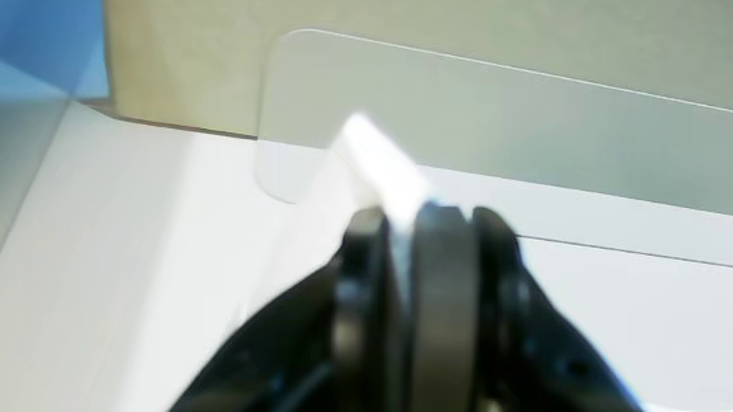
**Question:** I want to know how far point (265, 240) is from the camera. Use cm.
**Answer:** 50cm

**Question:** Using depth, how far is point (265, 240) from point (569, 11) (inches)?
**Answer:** 10in

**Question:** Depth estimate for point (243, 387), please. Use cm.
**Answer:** 8cm

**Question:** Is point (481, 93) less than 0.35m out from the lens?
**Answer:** no

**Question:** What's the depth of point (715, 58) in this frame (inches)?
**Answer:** 19in

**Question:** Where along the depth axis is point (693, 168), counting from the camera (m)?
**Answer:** 0.55m

